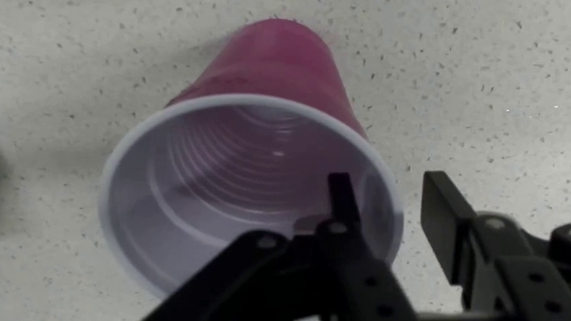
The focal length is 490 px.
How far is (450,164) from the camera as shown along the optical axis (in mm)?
274

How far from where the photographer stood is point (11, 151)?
28.6 cm

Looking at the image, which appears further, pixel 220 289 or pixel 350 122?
pixel 350 122

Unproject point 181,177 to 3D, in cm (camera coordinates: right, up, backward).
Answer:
(-4.1, -0.7, -19.3)

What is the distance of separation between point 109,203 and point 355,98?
145 mm

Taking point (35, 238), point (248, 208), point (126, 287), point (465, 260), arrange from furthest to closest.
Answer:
point (126, 287) > point (35, 238) > point (248, 208) > point (465, 260)

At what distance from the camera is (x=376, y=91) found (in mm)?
252

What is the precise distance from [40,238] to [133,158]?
21.3 cm

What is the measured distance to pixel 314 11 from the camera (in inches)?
9.07

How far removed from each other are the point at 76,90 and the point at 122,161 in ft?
0.46

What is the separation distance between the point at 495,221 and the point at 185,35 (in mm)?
174

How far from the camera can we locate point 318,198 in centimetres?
21.9

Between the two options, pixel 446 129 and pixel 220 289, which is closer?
pixel 220 289

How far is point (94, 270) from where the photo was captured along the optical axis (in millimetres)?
338

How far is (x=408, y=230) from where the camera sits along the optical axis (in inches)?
11.92

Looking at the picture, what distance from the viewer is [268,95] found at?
12.6cm

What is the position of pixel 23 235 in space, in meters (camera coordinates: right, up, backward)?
(-0.169, -0.048, -0.323)

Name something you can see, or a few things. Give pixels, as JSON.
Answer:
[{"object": "magenta plastic cup", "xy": [282, 60]}]
